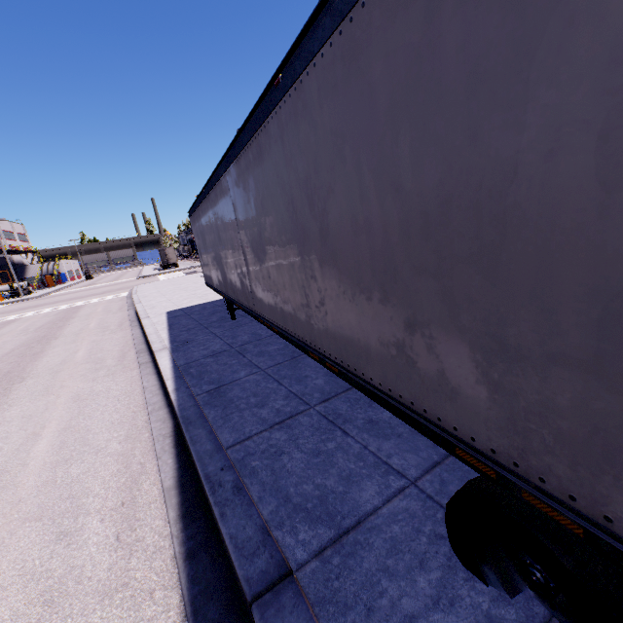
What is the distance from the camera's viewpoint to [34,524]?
344 cm

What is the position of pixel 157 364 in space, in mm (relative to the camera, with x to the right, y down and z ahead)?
(-3783, 1301, 7637)

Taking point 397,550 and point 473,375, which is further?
point 397,550

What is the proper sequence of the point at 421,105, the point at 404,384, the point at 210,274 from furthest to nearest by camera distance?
the point at 210,274
the point at 404,384
the point at 421,105

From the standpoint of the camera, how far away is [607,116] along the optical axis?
0.95m

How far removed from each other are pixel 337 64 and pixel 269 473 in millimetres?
3549

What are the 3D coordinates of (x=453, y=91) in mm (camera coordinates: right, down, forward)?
(619, -959, 1361)

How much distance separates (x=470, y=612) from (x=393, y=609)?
0.45 meters

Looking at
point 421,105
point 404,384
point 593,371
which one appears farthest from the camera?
point 404,384

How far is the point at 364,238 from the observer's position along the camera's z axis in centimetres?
221

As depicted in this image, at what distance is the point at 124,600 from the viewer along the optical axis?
2518 millimetres

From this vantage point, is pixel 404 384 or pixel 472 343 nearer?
pixel 472 343

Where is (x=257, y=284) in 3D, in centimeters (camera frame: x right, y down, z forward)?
(-91, -45, 523)

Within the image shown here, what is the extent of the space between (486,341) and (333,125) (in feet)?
5.77

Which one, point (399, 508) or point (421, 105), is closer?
point (421, 105)

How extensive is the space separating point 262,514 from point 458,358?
2.25m

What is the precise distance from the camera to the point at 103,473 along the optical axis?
161 inches

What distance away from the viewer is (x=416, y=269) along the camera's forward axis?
1.83m

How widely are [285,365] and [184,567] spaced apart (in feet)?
11.3

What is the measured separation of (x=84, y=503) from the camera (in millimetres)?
3621

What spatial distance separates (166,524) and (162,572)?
0.52 m

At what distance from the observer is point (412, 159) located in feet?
5.43

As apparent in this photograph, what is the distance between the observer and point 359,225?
87.5 inches
